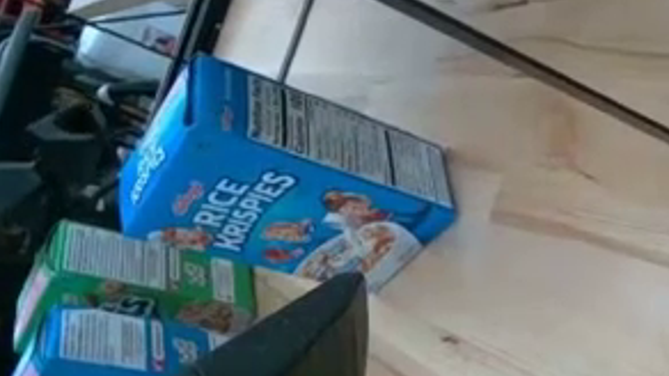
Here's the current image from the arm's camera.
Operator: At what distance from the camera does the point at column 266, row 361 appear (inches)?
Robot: The point at column 266, row 361 sits about 3.1 inches away.
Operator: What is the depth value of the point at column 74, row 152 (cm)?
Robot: Somewhere near 60.4 centimeters.
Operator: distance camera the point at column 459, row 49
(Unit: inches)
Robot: The camera is 14.3 inches from the point at column 459, row 49.
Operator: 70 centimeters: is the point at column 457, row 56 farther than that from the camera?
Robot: no
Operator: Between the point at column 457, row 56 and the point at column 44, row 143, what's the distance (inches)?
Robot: The distance is about 14.3 inches.
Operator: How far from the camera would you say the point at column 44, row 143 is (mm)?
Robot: Around 605 millimeters.
